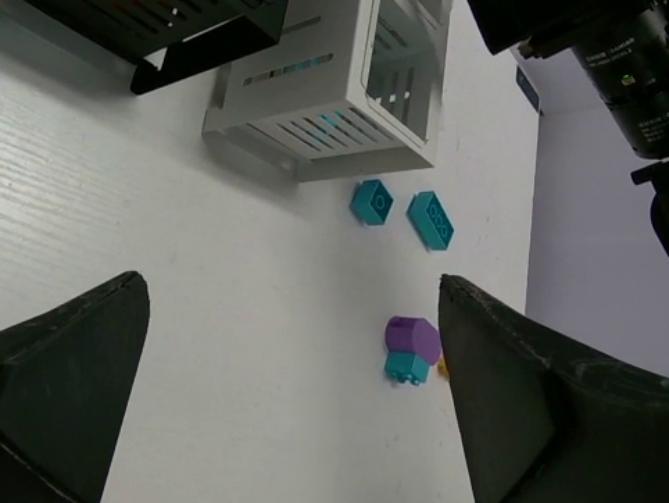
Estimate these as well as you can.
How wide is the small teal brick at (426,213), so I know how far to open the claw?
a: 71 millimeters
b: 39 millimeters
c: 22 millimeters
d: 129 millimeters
b
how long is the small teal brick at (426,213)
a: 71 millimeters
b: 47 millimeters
a
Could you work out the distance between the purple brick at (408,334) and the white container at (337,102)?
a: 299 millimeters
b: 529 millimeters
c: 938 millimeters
a
